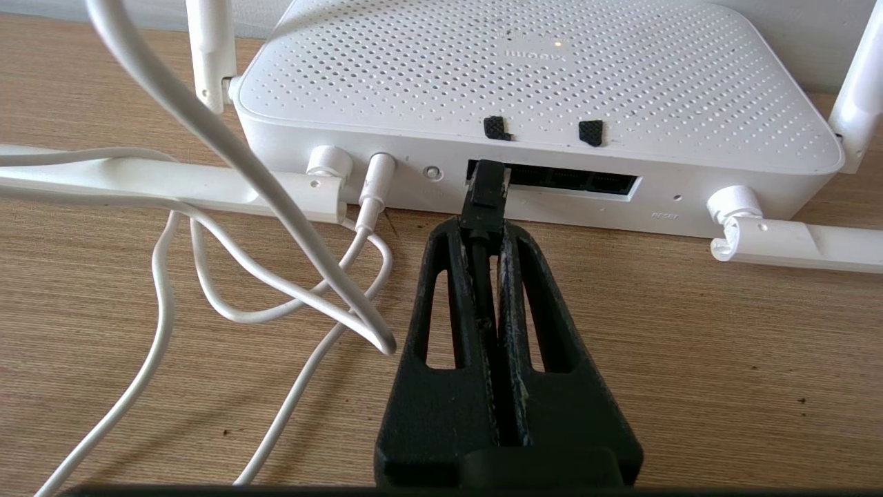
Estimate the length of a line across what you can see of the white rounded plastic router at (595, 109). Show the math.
Actual size ≈ 19.3 cm
Endpoints: (239, 78), (830, 130)
Apparent size = √((830 - 239)² + (130 - 78)²) = 593 px
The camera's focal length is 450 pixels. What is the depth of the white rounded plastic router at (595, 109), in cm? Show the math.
Distance = focal length × actual size / apparent size = 450 × 19.3 / 593 = 14.6 cm
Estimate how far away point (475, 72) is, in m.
0.15
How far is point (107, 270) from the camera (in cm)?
13.7
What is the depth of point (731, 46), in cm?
17.1
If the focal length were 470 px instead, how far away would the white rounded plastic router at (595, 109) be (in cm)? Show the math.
Distance = focal length × actual size / apparent size = 470 × 19.3 / 593 = 15.3 cm
